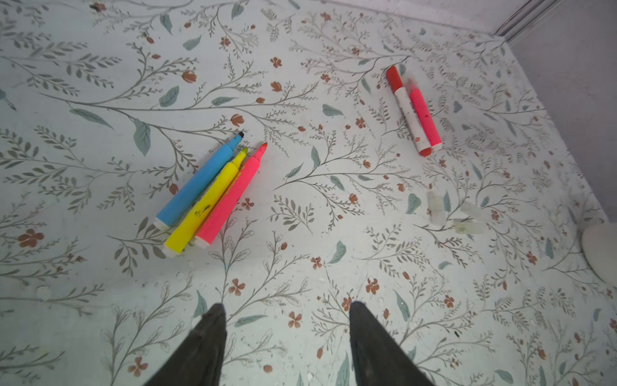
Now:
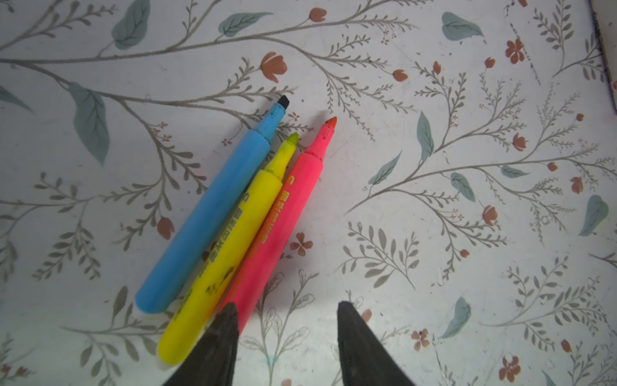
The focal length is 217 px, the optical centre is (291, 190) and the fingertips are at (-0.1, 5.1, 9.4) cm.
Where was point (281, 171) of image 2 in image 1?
[238, 164]
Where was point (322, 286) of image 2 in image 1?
[258, 227]
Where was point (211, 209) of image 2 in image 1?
[199, 179]
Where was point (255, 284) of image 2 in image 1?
[221, 218]
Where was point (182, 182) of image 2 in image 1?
[185, 168]
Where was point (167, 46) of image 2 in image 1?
[185, 107]
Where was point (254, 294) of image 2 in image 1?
[220, 224]
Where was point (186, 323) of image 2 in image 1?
[183, 230]
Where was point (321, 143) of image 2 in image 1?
[259, 153]
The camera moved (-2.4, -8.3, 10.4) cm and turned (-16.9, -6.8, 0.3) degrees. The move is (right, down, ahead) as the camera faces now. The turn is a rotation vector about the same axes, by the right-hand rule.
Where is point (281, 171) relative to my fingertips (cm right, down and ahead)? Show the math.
Match in image 1: (238, 164)
Lens distortion: small
Without the rotation = (238, 164) rotated by (16.9, 6.8, -0.3) degrees = (261, 96)
Shift in y = 96 - 171 = -75 px
Pixels from centre = 96 - 190 = -94 px
Depth = (focal length × move down - pixels from centre × move ahead) / shift = (217 × (-8.3) - (-94) × 10.4) / (-75) = (-1801.1 - (-977.6)) / (-75) = -823.5 / (-75) = 11.0 cm
Right of the camera = (x - centre x) × depth / focal length = (281 - 291) × 11.0 / 217 = -0.5 cm
Down from the camera = (y - centre y) × depth / focal length = (171 - 190) × 11.0 / 217 = -1.0 cm
Offset = (right, down, depth) - fingertips = (-0.5, -1.0, 11.0) - (-0.1, 5.1, 9.4) = (-0.4, -6.1, 1.6) cm
Between the fingers? no
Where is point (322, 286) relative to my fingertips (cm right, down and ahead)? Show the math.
Match in image 1: (258, 227)
Lens distortion: small
Without the rotation = (258, 227) rotated by (16.9, 6.8, -0.3) degrees = (284, 162)
Shift in y = 162 - 286 = -124 px
Pixels from centre = 162 - 190 = -28 px
Depth = (focal length × move down - pixels from centre × move ahead) / shift = (217 × (-8.3) - (-28) × 10.4) / (-124) = (-1801.1 - (-291.2)) / (-124) = -1509.9 / (-124) = 12.2 cm
Right of the camera ≈ 1.8 cm
Down from the camera ≈ 5.1 cm
Offset = (right, down, depth) - fingertips = (1.8, 5.1, 12.2) - (-0.1, 5.1, 9.4) = (1.9, 0.0, 2.8) cm
Between the fingers? no
